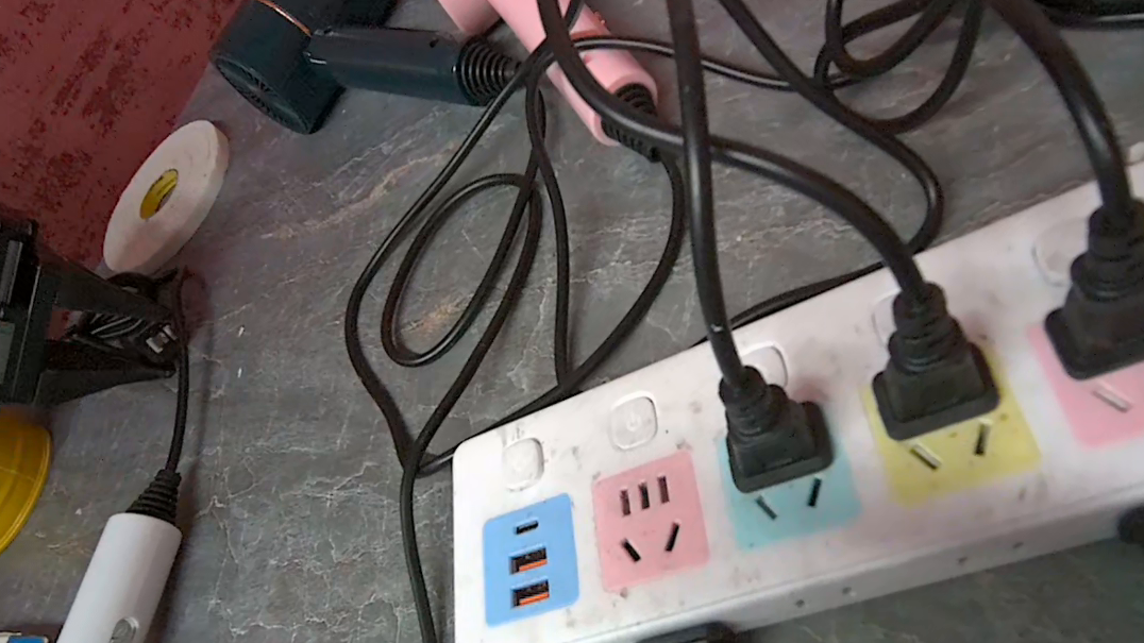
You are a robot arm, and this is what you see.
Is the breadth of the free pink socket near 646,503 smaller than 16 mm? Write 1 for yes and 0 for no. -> 0
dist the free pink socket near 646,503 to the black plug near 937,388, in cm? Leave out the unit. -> 8.6
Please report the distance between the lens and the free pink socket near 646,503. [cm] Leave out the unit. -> 21.4
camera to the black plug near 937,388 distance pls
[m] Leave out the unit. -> 0.169
